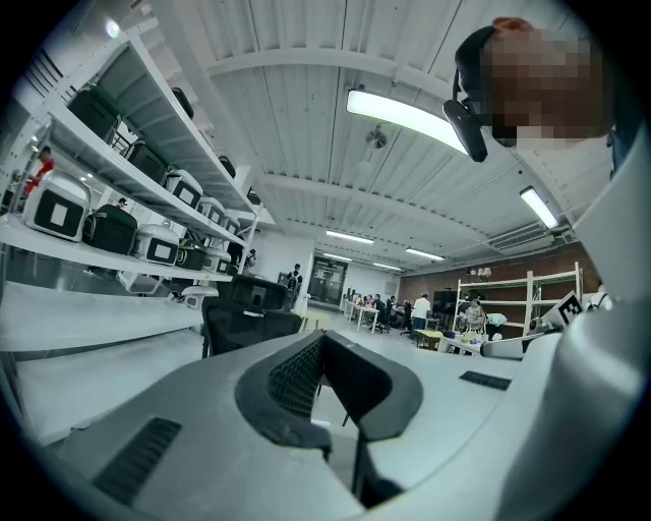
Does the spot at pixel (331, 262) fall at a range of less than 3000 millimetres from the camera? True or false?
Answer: False
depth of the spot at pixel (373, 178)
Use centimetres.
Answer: Approx. 224.1 centimetres
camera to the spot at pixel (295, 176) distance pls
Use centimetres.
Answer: Approx. 259.5 centimetres
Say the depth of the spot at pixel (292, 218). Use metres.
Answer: Approx. 4.582 metres
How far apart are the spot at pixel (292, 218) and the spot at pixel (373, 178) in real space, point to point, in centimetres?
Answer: Approx. 293.6 centimetres
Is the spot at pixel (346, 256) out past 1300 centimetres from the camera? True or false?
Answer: False
